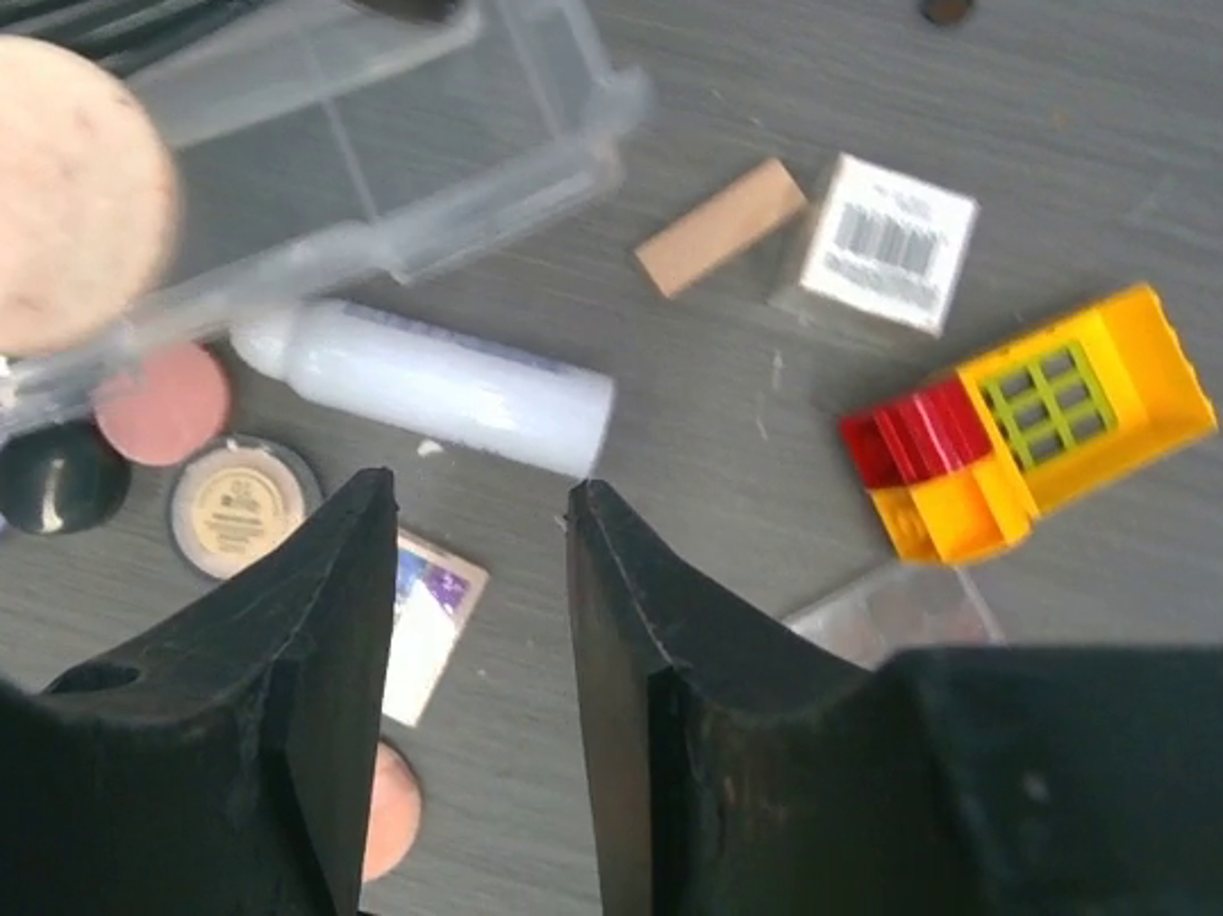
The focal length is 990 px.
1. Which edge of the photo, left or right, is the barcode tag at (894, 221) nearer to?
1) left 2) right
2
2. If this photo were printed as a transparency, would the barcode tag at (894, 221) appear on the left or right when viewed face-up?
1) right 2) left
1
3. If you swept your eyes up from the bottom edge of the picture, which of the barcode tag at (894, 221) or the red-and-yellow block at (1053, 414) would you come to first?
1) the barcode tag 2) the red-and-yellow block
2
